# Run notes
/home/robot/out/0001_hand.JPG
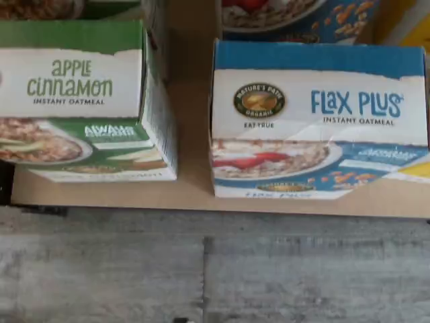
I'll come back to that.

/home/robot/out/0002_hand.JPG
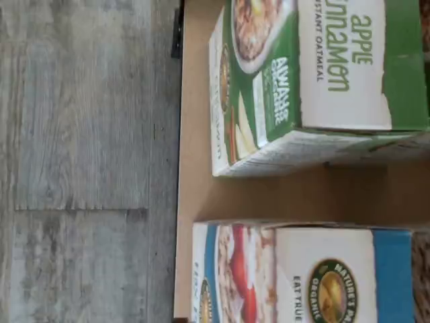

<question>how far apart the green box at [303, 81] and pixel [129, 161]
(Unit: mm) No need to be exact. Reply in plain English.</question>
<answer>In the real scene, the green box at [303, 81] and pixel [129, 161] are separated by 299 mm, point to point.</answer>
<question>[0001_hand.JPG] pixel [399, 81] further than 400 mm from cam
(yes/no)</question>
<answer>No</answer>
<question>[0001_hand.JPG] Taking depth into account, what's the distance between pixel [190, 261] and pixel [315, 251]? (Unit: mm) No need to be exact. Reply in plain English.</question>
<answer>The distance separating pixel [190, 261] and pixel [315, 251] is roughly 153 mm.</answer>
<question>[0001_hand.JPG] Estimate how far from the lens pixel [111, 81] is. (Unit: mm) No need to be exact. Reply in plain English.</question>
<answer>The camera is separated from pixel [111, 81] by 236 mm.</answer>
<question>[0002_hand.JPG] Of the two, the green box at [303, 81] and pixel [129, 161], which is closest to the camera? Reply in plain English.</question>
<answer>Of the two, the green box at [303, 81] and pixel [129, 161], the one nearest the camera is the green box at [303, 81].</answer>
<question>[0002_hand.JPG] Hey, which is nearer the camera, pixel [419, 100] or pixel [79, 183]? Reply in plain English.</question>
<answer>Between pixel [419, 100] and pixel [79, 183], the one more in the foreground is pixel [419, 100].</answer>
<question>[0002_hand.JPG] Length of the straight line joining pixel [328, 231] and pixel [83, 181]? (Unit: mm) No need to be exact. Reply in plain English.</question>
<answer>Pixel [83, 181] lies at a distance from pixel [328, 231] of about 321 mm.</answer>
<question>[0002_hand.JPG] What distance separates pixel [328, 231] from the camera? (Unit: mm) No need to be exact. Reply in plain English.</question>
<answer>From the lens, pixel [328, 231] is about 166 mm away.</answer>
